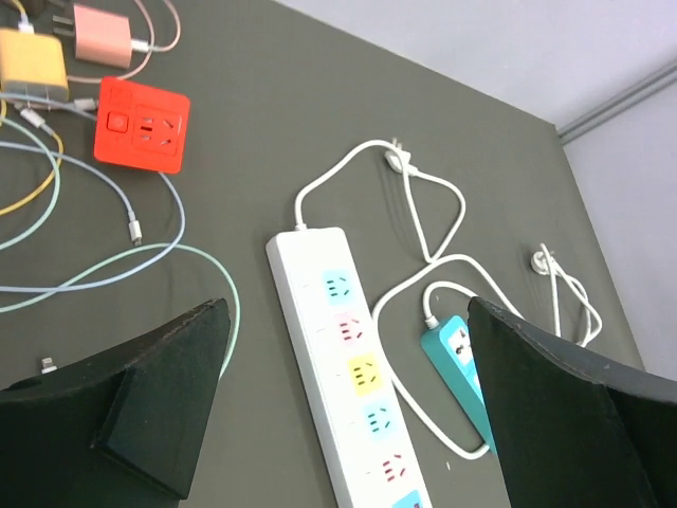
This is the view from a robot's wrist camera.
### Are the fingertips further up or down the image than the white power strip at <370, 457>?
Up.

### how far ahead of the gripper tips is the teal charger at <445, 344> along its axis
13.3 cm.

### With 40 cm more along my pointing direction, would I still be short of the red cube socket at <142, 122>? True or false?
False.

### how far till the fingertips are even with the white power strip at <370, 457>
1.2 cm.

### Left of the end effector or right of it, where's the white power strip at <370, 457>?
Right.

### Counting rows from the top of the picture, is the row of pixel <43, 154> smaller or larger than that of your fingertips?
Smaller.

